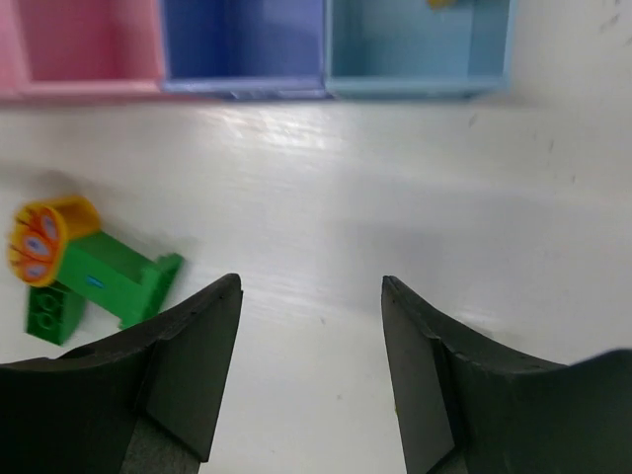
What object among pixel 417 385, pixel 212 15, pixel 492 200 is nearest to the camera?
pixel 417 385

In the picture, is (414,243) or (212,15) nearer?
(212,15)

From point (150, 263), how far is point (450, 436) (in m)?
0.26

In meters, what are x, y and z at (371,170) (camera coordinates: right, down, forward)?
(0.029, -0.040, 0.240)

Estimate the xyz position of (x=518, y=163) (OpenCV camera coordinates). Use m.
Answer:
(0.114, -0.041, 0.226)

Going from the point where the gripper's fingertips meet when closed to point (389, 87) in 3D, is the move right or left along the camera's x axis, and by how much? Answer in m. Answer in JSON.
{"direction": "right", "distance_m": 0.032}

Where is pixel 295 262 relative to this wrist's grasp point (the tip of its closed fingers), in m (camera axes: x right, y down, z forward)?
(-0.014, 0.000, 0.114)

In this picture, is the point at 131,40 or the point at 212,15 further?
the point at 131,40

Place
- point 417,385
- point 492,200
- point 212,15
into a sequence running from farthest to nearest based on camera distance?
point 492,200 > point 212,15 > point 417,385

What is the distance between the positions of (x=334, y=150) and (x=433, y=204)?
70mm

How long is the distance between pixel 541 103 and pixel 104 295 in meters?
0.30

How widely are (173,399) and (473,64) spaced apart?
207 mm

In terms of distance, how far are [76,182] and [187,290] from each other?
0.364 feet

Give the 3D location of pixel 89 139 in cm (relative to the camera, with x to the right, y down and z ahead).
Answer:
(-16.3, -6.5, 26.6)

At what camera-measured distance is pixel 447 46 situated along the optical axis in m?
0.21

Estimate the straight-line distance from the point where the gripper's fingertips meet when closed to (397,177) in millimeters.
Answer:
116

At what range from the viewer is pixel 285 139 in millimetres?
244

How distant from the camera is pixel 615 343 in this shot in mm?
242

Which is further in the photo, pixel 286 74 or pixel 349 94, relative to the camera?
pixel 286 74

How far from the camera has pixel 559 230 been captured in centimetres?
23.1

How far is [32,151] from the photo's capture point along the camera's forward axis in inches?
10.83

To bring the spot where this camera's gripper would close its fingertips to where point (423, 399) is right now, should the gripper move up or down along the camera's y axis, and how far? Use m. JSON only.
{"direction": "down", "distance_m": 0.017}

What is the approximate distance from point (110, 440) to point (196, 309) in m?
0.04

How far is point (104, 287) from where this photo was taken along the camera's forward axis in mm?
256

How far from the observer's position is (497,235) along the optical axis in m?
0.24

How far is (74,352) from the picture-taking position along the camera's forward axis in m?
0.08

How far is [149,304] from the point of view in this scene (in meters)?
0.26
